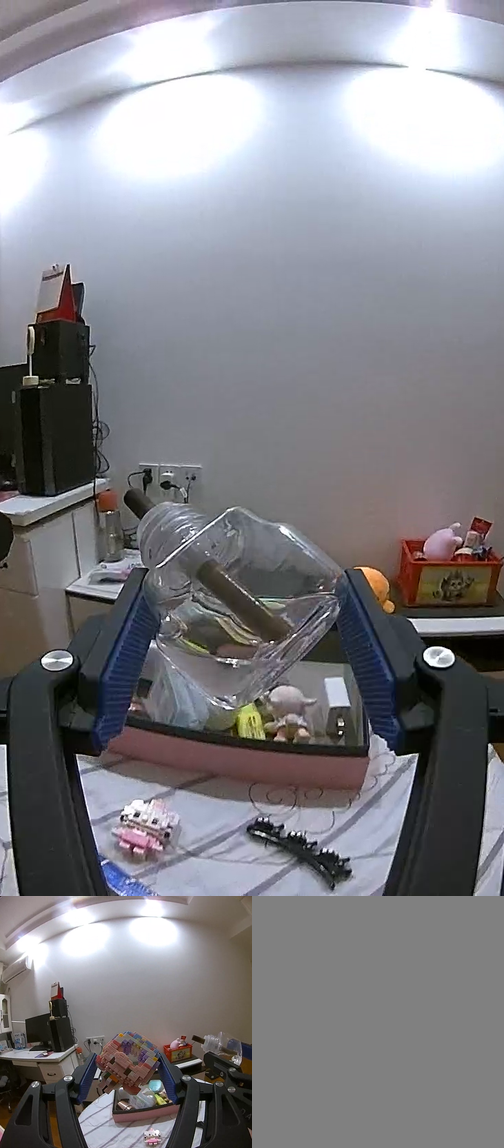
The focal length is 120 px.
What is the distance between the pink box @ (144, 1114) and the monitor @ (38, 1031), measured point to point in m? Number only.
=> 1.58
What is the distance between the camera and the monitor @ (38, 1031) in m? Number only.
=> 1.27
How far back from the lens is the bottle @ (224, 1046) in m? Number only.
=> 0.11
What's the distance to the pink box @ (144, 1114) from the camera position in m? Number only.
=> 0.28
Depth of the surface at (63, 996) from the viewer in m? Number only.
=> 1.30
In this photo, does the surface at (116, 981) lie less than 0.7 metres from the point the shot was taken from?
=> No.
